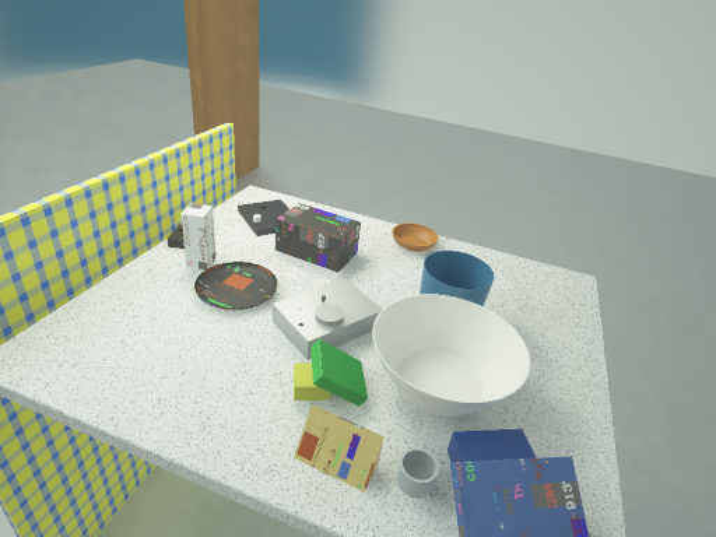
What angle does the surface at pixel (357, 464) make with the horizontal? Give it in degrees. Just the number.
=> 53
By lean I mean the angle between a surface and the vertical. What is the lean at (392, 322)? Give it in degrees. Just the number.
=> 27
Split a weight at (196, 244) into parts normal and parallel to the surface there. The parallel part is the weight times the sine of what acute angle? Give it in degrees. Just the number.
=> 90
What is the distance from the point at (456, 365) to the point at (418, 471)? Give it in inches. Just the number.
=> 9
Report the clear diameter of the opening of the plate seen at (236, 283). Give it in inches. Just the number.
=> 6
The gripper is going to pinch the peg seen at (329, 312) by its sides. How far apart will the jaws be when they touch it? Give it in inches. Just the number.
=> 2
